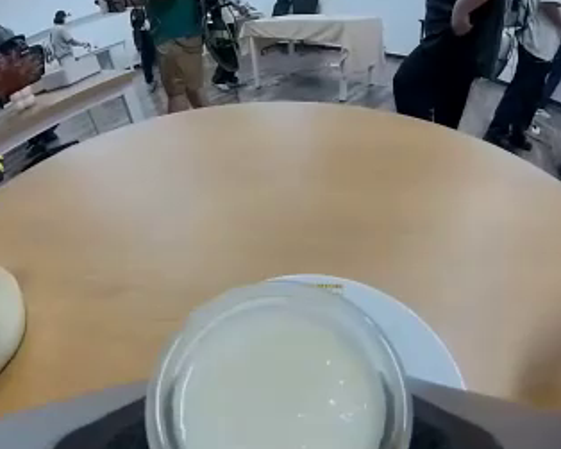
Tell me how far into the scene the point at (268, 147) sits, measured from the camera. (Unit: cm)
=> 31.6 cm.
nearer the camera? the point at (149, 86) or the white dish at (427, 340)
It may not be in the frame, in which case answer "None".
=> The white dish at (427, 340).
